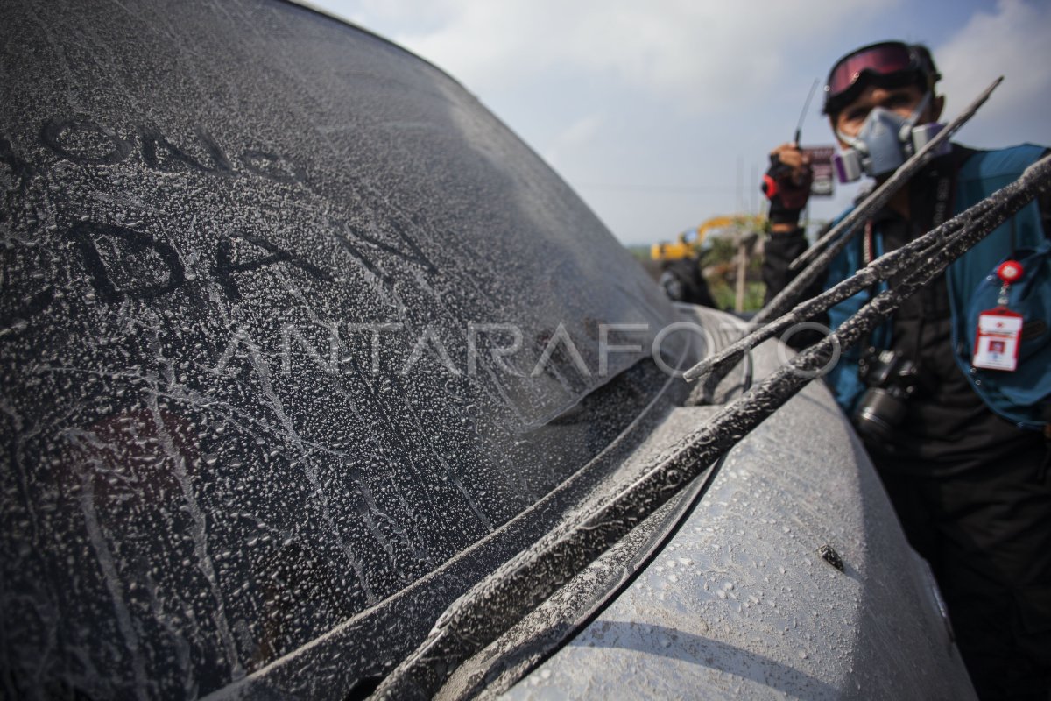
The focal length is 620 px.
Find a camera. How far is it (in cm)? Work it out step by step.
Position in the image: (884, 394)
Endpoints: (874, 442), (892, 351)
Apparent size = √((892 − 874)² + (442 − 351)²) = 93 px
Actual size ≈ 14.8 cm
Depth = focal length × actual size ÷ apparent size = 620 × 14.8 ÷ 93 = 98.7 cm
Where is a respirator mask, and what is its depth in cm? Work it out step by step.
Position in the image: (885, 143)
Endpoints: (835, 167), (942, 124)
Apparent size = √((942 − 835)² + (167 − 124)²) = 115 px
Actual size ≈ 19.3 cm
Depth = focal length × actual size ÷ apparent size = 620 × 19.3 ÷ 115 = 104.1 cm
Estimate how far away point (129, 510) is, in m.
0.389
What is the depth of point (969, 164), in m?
0.997
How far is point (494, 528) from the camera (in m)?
0.471
